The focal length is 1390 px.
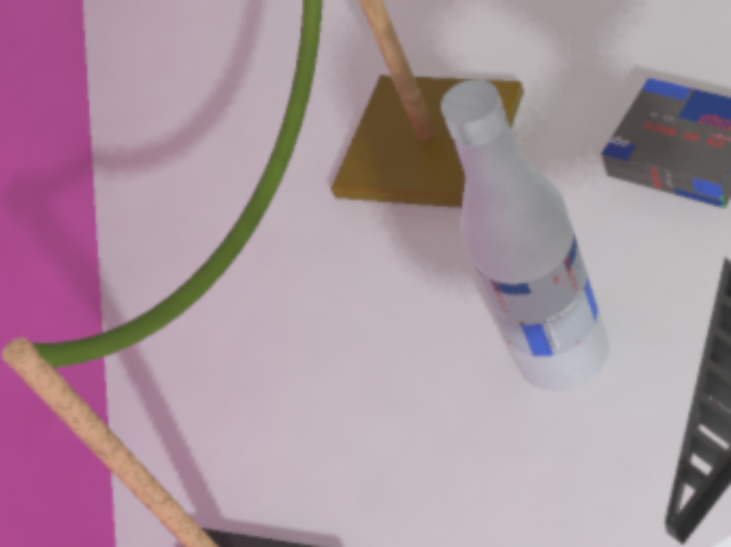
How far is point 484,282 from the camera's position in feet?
2.581

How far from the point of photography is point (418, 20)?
110.1 cm

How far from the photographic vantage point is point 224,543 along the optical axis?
2.782 ft

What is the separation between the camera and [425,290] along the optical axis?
935mm

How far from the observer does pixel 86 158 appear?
3.617ft

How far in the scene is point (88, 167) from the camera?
3.609 ft

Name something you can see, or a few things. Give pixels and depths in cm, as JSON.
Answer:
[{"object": "bottle", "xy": [523, 247], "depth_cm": 74.6}, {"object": "box", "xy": [687, 141], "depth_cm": 90.7}]

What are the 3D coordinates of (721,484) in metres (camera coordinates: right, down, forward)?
(0.097, 0.058, 0.371)

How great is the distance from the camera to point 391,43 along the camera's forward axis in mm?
927

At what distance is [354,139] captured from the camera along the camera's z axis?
1.020 m
